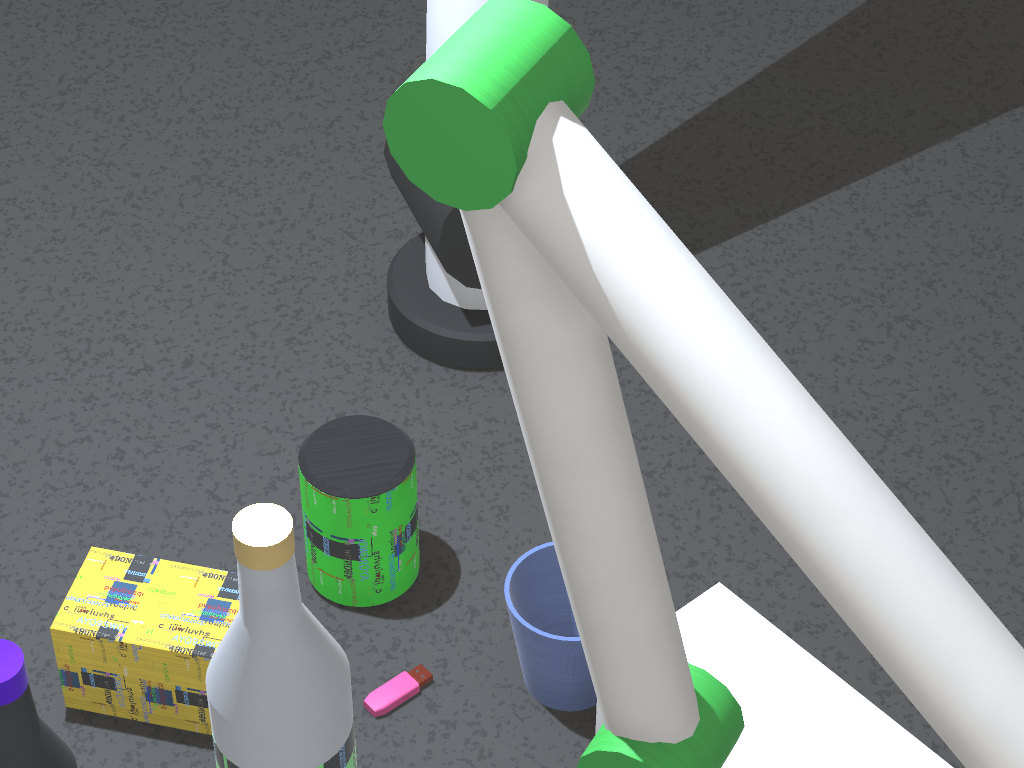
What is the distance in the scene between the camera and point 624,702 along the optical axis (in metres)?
1.106

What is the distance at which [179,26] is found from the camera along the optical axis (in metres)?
1.964

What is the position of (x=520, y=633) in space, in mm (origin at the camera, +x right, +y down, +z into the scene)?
(5, 151, 1369)

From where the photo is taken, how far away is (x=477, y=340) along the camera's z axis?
1.618 m

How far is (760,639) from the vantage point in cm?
135.8

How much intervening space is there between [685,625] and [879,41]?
2.502ft

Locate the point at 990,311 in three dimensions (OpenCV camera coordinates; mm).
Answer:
(357, -54, 1691)

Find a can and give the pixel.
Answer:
(360, 510)

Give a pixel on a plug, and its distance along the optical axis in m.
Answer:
(397, 691), 1.411 m

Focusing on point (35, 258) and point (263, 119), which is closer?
point (35, 258)

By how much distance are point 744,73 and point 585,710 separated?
2.307 ft

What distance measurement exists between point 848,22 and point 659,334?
113.6 cm

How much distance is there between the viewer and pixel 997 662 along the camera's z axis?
0.875 metres

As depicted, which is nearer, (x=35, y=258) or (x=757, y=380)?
(x=757, y=380)

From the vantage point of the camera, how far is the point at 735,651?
1.351 m

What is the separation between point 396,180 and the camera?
5.342 ft

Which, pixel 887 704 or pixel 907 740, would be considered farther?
pixel 887 704

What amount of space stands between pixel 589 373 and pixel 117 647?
0.480m

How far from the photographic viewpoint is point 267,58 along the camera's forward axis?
6.329ft
